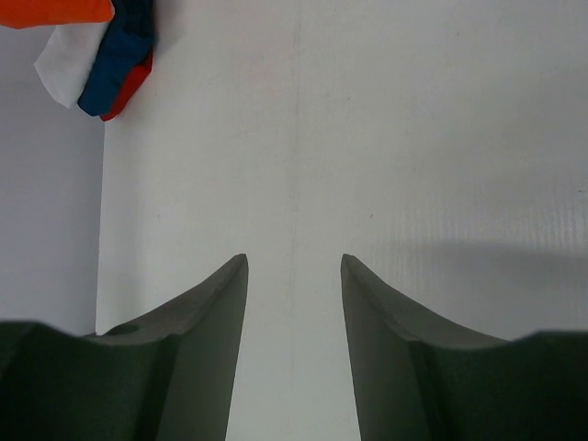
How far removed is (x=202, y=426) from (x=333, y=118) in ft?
0.962

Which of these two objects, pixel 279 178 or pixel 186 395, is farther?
pixel 279 178

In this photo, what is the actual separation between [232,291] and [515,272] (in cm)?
19.7

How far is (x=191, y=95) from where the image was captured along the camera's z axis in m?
0.510

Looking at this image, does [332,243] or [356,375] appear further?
[332,243]

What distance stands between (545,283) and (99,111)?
2.394 feet

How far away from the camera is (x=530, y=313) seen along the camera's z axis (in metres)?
0.219

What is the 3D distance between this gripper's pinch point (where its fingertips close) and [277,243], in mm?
220

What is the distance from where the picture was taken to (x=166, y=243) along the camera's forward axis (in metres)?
0.535

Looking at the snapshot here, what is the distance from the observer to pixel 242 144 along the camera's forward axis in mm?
420

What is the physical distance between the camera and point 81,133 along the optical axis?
813mm

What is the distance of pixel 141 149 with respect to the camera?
2.045 ft

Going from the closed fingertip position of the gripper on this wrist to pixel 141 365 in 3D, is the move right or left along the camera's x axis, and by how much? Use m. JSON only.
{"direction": "left", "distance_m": 0.020}

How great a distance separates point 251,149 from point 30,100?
0.628 meters

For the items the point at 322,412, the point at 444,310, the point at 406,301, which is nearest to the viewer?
the point at 406,301

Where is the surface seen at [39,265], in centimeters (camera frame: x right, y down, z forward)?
(-53.6, 9.7, 74.3)

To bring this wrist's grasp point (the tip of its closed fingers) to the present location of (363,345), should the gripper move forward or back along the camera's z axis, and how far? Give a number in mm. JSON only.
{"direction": "back", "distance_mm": 46}

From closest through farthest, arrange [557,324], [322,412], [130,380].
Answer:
[130,380] → [557,324] → [322,412]

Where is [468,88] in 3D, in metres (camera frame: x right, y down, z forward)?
(0.124, -0.094, 0.255)

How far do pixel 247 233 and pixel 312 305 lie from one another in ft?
0.386

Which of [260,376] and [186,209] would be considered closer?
[260,376]

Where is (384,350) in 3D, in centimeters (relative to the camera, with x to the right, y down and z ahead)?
(2.0, 2.9, 7.9)

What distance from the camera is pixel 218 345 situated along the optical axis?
0.310ft

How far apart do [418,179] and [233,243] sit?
227 mm

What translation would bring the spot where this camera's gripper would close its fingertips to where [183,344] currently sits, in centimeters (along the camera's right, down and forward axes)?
(-1.9, 0.5, -8.3)

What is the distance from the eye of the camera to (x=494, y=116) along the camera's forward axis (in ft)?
0.793

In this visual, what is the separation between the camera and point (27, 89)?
74.0 centimetres
